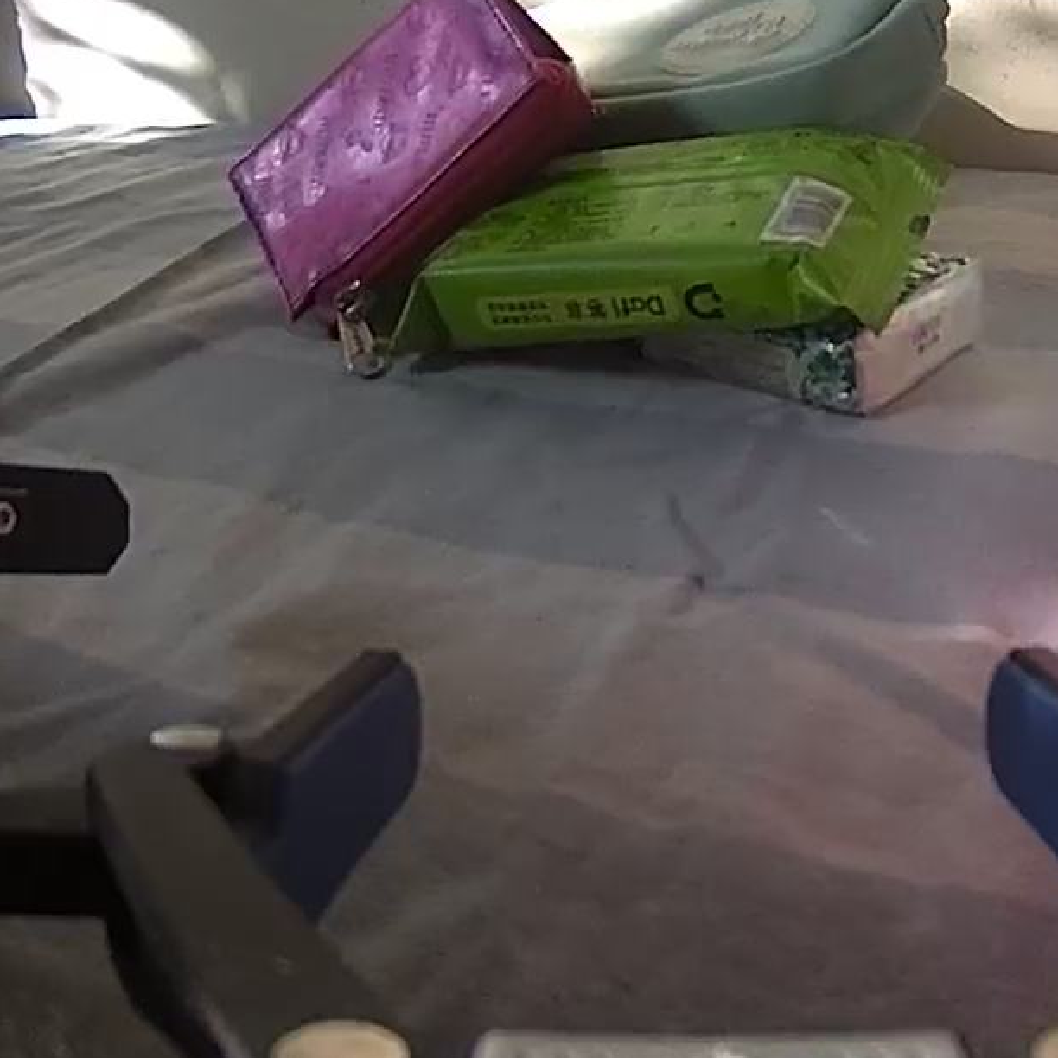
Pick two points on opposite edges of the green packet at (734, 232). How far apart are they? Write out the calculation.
True size ≈ 12.2 cm
Opposite edges: (437, 250), (927, 221)
Size in the image = √((927 - 437)² + (250 - 221)²) = 491 px
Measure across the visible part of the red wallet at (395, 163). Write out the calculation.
True size ≈ 10.1 cm
Opposite edges: (275, 277), (539, 27)
Size in the image = √((539 - 275)² + (277 - 27)²) = 364 px
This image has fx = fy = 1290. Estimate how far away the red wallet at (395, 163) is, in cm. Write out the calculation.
Depth = focal length × true size / size in the image = 1290 × 10.1 / 364 = 35.8 cm
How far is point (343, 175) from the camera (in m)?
0.34
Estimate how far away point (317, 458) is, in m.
0.28
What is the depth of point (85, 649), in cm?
21.8
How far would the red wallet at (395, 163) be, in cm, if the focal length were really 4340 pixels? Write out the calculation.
Depth = focal length × true size / size in the image = 4340 × 10.1 / 364 = 120.4 cm
